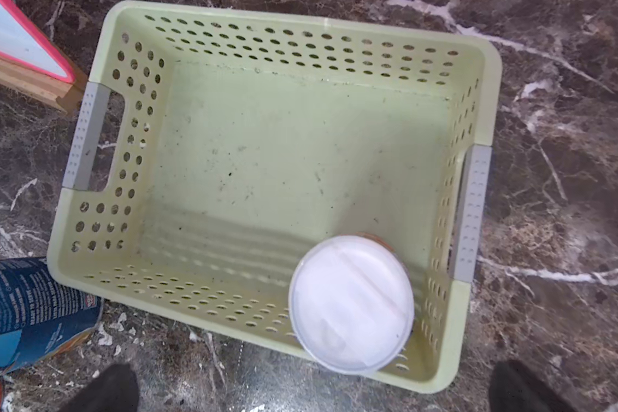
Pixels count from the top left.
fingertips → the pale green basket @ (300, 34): 232 mm
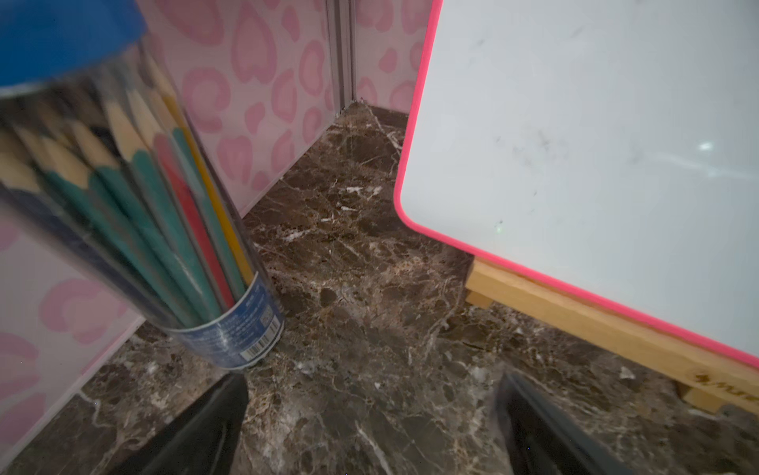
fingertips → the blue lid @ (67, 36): 126 mm
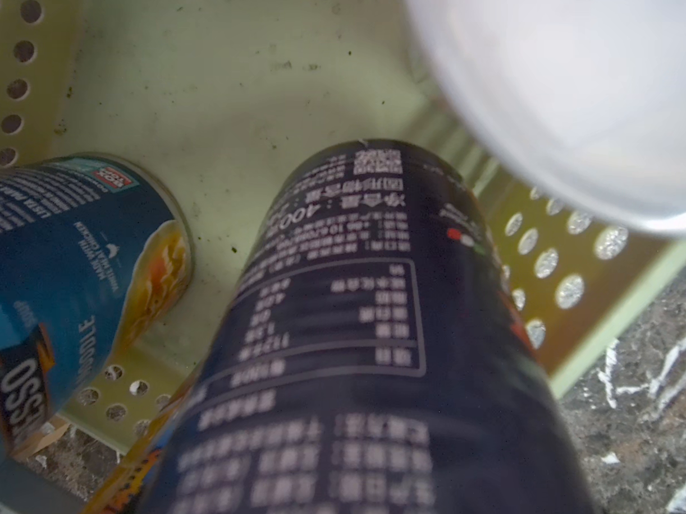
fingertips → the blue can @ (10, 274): 109 mm
